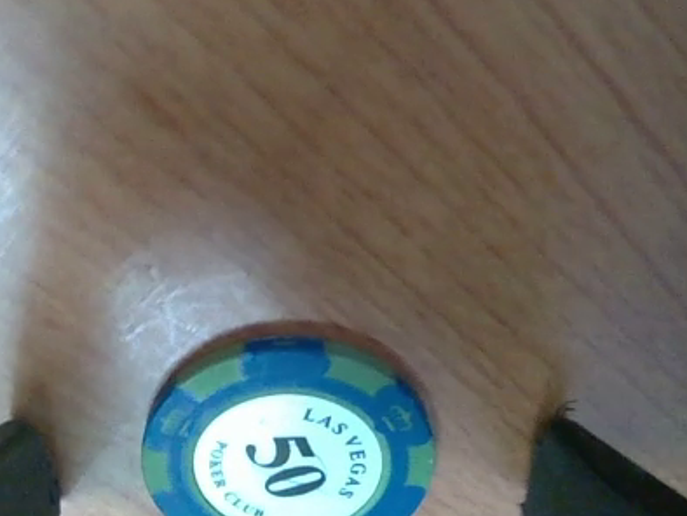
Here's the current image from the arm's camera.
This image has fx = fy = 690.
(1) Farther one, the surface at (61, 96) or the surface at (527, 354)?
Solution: Looks like the surface at (527, 354).
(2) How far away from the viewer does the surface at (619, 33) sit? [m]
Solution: I'd say 0.072 metres.
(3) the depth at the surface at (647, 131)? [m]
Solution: 0.077 metres, roughly.
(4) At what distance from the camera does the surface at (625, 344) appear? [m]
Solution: The camera is 0.092 metres from the surface at (625, 344).
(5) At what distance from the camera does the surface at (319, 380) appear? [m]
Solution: The surface at (319, 380) sits about 0.087 metres away.
